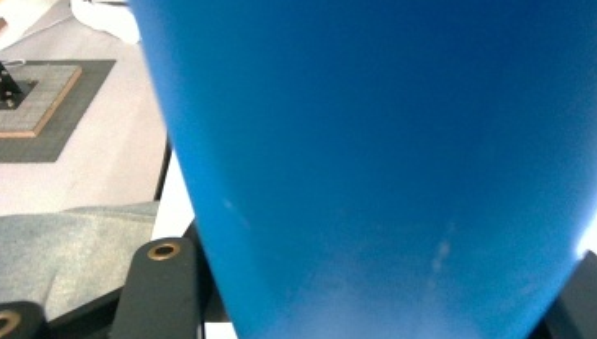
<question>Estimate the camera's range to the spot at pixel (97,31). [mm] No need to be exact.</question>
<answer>1635mm</answer>
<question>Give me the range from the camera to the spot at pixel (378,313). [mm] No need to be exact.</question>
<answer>63mm</answer>
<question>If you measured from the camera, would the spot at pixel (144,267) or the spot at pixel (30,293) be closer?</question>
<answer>The spot at pixel (144,267)</answer>
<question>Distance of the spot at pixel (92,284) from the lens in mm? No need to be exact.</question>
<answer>318mm</answer>
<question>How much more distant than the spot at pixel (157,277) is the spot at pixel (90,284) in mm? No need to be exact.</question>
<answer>248mm</answer>
